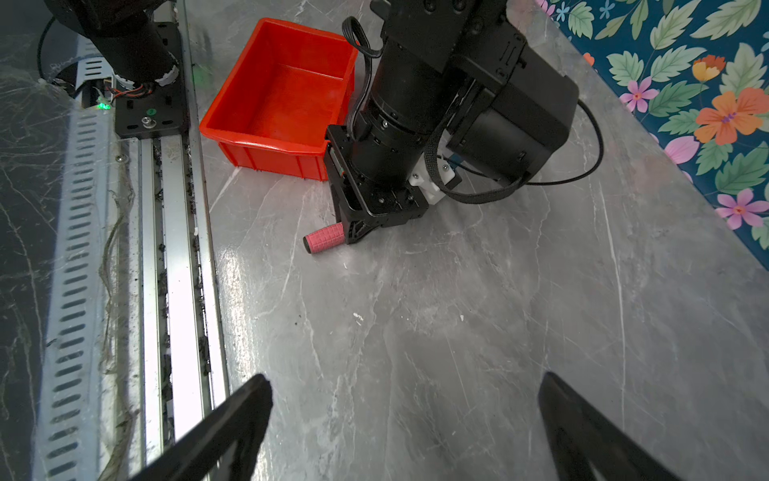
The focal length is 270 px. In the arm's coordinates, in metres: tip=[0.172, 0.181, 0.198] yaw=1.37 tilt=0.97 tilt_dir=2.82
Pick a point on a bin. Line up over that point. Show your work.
Bin: at (291, 96)
Spot straight below the gripper: (359, 394)
Error right in the image ~ -0.125 m
Error up in the image ~ 0.361 m
Image right, in the arm's axes = (cos(yaw), sin(yaw)) = (cos(1.37), sin(1.37)) = (0.199, 0.980)
Image up, in the arm's axes = (-sin(yaw), cos(yaw)) = (-0.980, 0.199)
Move = error right * image right + error up * image up = -0.125 * (0.199, 0.980) + 0.361 * (-0.980, 0.199) = (-0.379, -0.051) m
Goal = tip + move = (0.172, 0.181) + (-0.379, -0.051) = (-0.207, 0.130) m
Distance to move = sqrt((-0.379)**2 + (-0.051)**2) = 0.382 m
Lined up already (within 0.02 m)? 0.382 >= 0.02, so no
